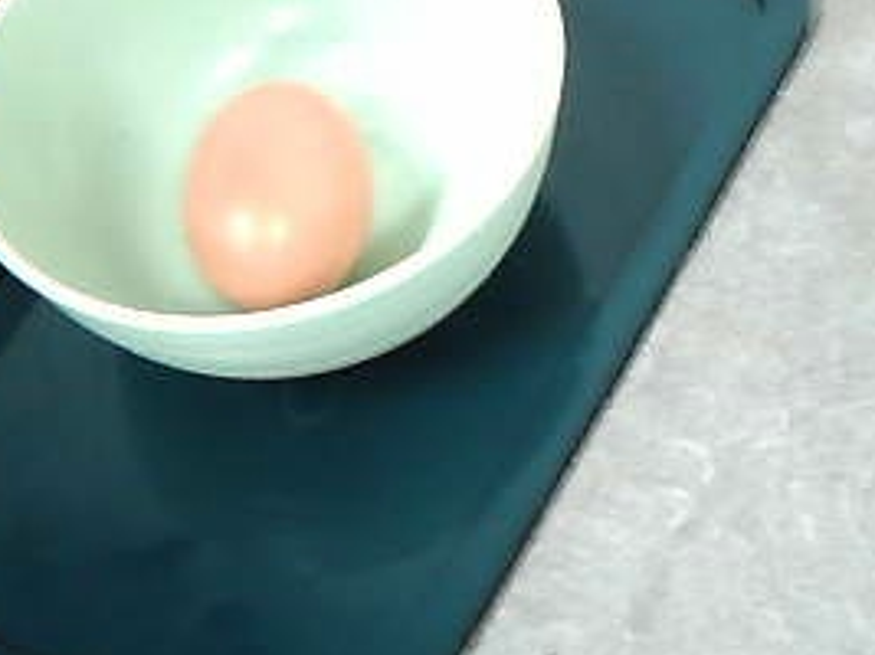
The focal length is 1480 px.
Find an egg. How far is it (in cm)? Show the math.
Location: (280, 165)
Opposite edges: (185, 196), (371, 196)
Size in pixels = 371 - 185 = 186 px
Physical size ~ 4.3 cm
Distance from the camera = focal length * physical size / size in pixels = 1480 * 4.3 / 186 = 34.2 cm
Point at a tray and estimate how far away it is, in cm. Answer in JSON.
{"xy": [18, 519], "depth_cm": 34.1}
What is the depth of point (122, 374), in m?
0.358
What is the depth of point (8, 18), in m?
0.329
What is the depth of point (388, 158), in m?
0.368
